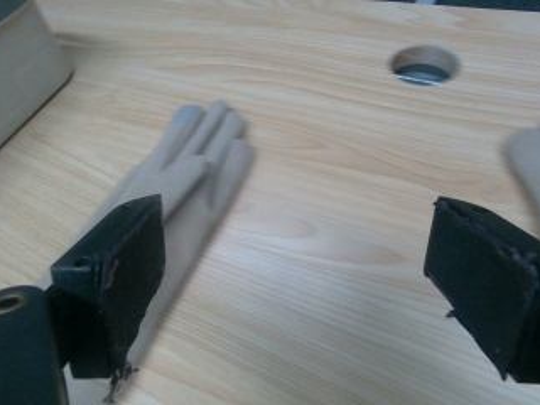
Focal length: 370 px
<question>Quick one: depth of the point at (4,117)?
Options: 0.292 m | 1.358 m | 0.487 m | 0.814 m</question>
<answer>0.292 m</answer>
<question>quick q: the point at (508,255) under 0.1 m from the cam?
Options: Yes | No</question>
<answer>Yes</answer>
